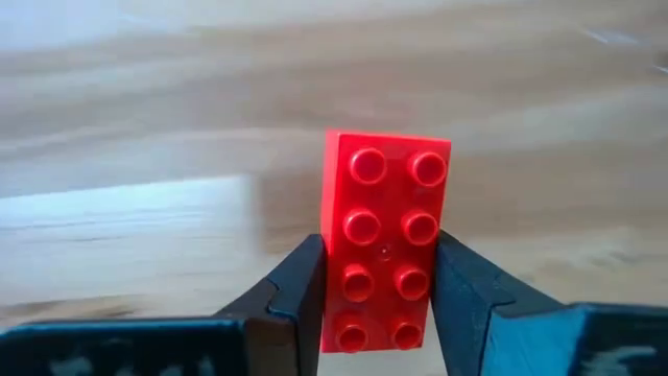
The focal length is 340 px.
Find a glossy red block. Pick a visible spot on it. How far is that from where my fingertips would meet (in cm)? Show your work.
Where the fingertips would meet: pixel (373, 246), depth ≈ 10.9 cm
Glossy red block: pixel (386, 168), depth ≈ 8.5 cm
Ahead = object depth − fingertip depth = 8.5 − 10.9 = -2.4 cm
Right of the fingertips ≈ 0.1 cm
Down from the fingertips ≈ -2.3 cm
Distance = √(ahead² + right² + down²) = √((-2.4)² + 0.1² + (-2.3)²) = 3.3 cm
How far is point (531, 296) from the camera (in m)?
0.065
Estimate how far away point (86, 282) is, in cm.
13.4
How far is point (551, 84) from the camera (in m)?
0.116
